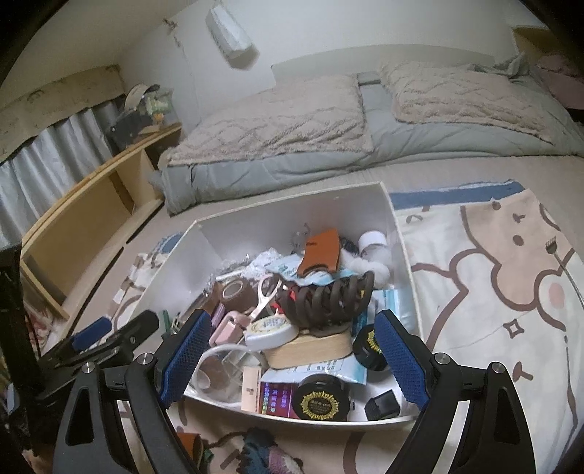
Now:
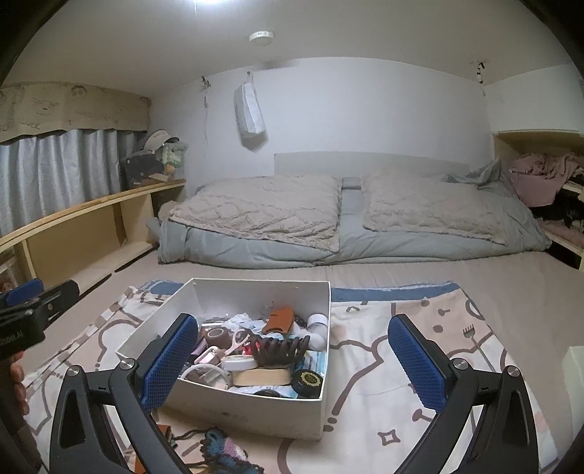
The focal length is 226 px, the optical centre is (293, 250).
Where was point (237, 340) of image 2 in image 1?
[266, 291]
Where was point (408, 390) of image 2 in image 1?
[505, 334]
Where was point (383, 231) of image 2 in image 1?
[420, 123]
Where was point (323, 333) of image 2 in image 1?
[384, 259]
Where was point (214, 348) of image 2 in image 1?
[234, 315]
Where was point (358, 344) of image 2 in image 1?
[432, 268]
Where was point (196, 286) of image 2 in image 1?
[204, 229]
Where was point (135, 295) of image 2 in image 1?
[146, 261]
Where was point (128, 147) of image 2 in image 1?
[110, 117]
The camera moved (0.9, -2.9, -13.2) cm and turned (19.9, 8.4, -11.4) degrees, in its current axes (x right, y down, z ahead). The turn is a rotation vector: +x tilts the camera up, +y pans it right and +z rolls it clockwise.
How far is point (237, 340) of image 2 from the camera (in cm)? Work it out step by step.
Same point in image 1: (266, 291)
Lens distortion: too large to triangulate
Estimated depth ~ 35.7 cm
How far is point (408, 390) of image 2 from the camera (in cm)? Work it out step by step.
Same point in image 1: (505, 334)
Lens distortion: too large to triangulate
Estimated depth ~ 26.9 cm
